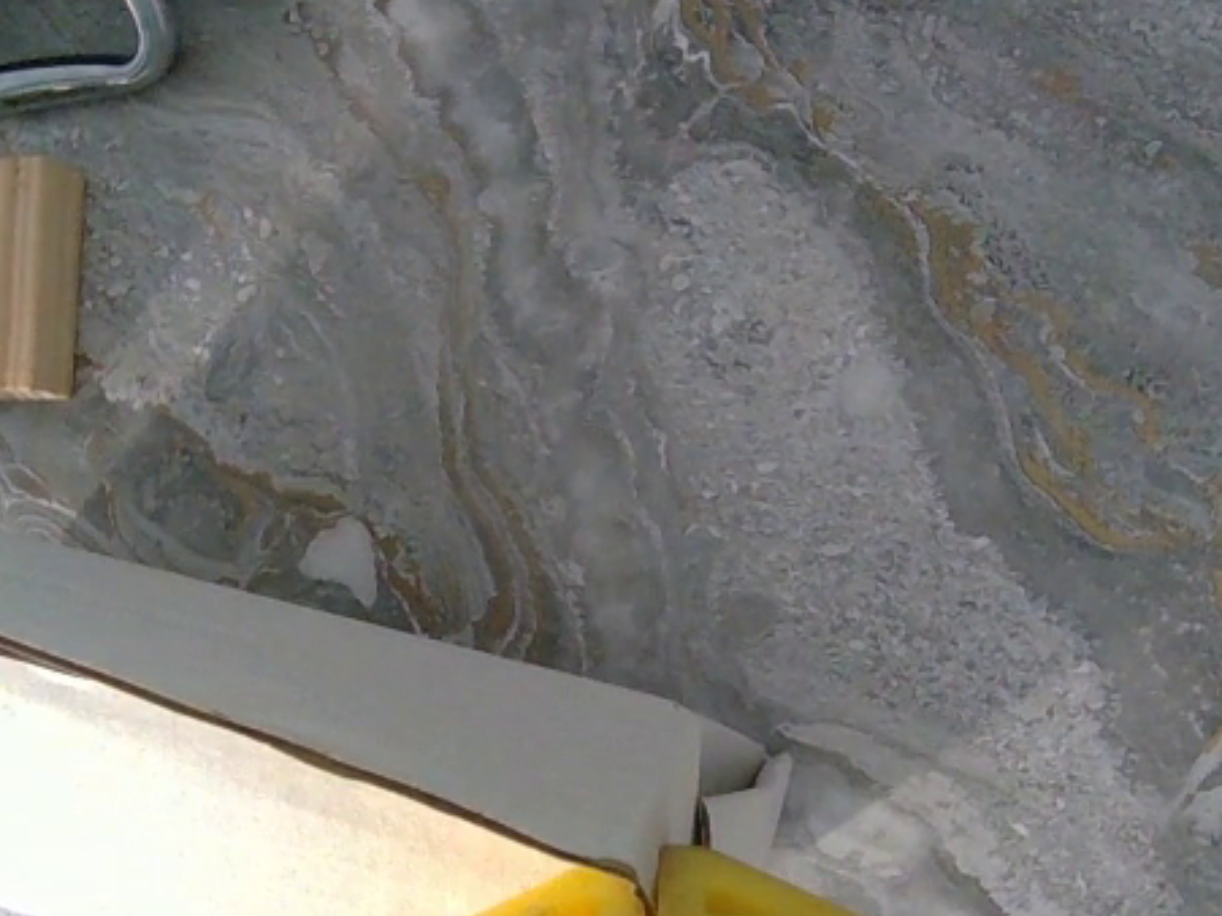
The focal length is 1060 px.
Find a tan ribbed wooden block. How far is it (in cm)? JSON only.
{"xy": [14, 285], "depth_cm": 26.3}
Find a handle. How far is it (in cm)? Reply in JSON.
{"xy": [50, 77], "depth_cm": 26.9}
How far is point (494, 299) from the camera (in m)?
0.25
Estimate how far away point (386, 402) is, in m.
0.25
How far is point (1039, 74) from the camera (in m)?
0.22
